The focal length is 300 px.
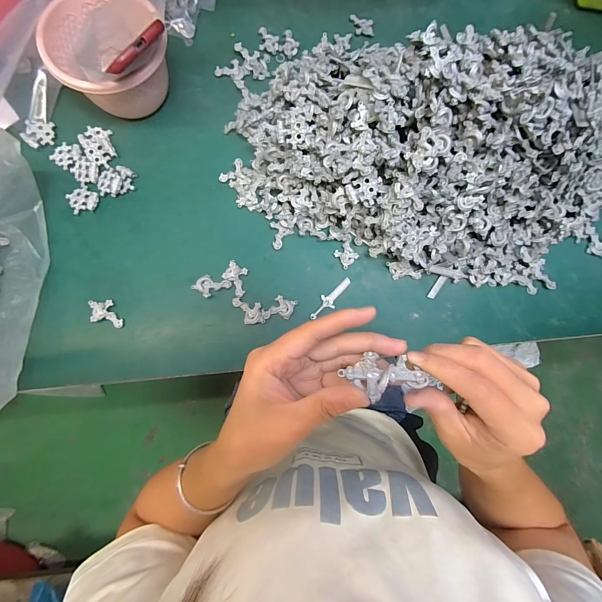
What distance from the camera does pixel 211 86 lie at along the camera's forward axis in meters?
0.47

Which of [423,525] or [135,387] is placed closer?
[423,525]

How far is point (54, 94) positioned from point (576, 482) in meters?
1.81

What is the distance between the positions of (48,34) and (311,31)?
363 millimetres

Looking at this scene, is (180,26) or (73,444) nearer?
(180,26)

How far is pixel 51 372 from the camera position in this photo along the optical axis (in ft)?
1.24

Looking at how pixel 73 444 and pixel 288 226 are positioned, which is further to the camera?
pixel 73 444

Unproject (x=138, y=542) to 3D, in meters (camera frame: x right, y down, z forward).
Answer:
(-0.143, 0.212, 0.263)

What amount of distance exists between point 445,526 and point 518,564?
0.04m

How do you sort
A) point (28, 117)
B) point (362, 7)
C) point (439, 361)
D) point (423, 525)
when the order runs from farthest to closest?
point (362, 7) → point (28, 117) → point (423, 525) → point (439, 361)

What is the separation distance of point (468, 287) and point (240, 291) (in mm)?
325

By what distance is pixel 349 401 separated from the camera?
175mm

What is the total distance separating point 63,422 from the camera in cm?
102.2

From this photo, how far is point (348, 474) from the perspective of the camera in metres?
0.26

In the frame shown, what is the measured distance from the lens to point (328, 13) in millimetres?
489

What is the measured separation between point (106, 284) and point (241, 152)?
26.9 cm

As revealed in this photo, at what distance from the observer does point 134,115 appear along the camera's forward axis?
43.5 centimetres

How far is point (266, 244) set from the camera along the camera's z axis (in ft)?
1.41

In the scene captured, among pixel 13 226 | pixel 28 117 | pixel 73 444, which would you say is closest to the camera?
pixel 13 226

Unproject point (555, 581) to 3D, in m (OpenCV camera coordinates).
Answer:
(0.192, 0.211, 0.225)

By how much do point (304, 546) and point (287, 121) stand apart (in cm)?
43.5

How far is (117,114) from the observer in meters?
0.43

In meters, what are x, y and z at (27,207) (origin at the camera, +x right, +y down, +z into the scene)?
(-0.364, -0.125, 0.398)
